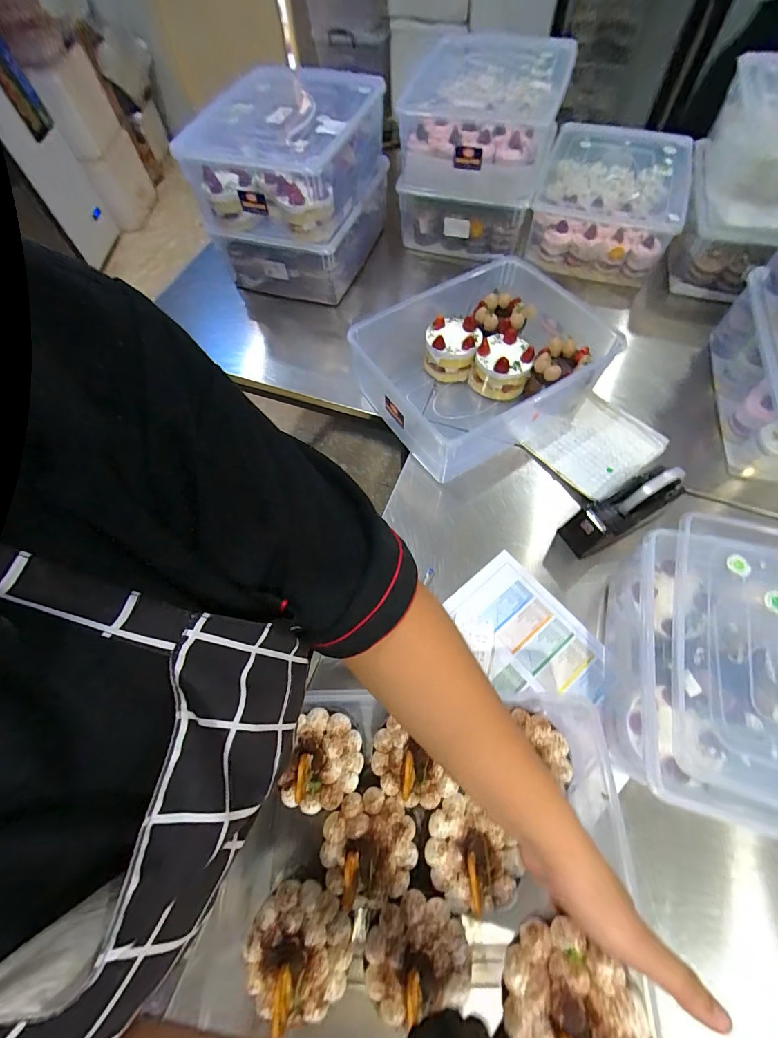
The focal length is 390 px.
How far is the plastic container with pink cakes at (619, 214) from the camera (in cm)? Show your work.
Opposite edges: (627, 128), (596, 283)
Physical size ≈ 35.7 cm
Size in pixels = √((627 - 596)² + (283 - 128)²) = 158 px
Distance = focal length × physical size / size in pixels = 390 × 35.7 / 158 = 88.1 cm
